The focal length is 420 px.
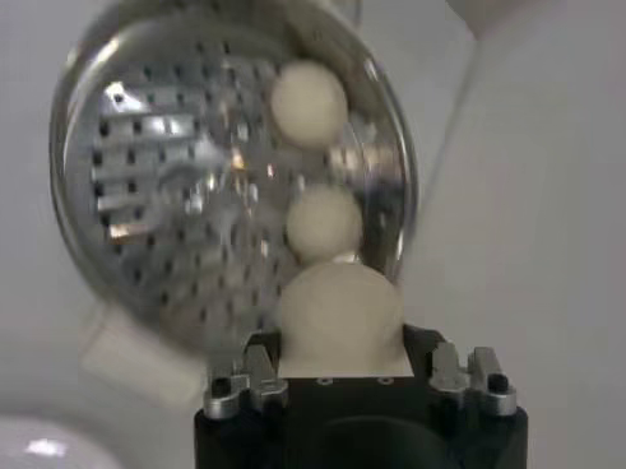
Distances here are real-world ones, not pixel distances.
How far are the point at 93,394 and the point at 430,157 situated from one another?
581 millimetres

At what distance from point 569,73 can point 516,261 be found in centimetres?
29.7

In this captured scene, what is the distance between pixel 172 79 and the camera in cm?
36.2

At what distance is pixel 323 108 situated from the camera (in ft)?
1.289

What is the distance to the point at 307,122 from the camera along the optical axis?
39.5 cm

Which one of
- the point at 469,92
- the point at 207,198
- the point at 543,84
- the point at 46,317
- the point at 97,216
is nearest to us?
the point at 97,216

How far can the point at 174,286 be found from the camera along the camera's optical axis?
0.354 metres

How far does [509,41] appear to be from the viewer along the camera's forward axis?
733 mm

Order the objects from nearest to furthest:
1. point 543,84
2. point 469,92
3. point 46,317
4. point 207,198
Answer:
point 207,198, point 46,317, point 543,84, point 469,92

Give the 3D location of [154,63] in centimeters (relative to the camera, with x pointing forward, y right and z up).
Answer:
(35.4, -13.0, 14.2)

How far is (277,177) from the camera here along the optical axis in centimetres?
40.5

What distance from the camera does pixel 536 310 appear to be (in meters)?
0.459

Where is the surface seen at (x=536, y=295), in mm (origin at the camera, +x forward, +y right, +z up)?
(468, 253, -69)

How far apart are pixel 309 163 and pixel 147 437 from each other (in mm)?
350

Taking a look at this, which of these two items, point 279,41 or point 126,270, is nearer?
point 126,270

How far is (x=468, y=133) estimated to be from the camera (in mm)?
698

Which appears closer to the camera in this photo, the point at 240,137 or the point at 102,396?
the point at 240,137

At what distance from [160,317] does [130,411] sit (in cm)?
19.0

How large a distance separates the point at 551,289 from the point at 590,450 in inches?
6.41

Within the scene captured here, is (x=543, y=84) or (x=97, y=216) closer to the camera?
(x=97, y=216)

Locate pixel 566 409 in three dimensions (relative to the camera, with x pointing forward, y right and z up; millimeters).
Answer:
(388, 241, -166)

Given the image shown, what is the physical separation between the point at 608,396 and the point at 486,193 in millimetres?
315

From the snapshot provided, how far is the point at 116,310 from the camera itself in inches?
12.36
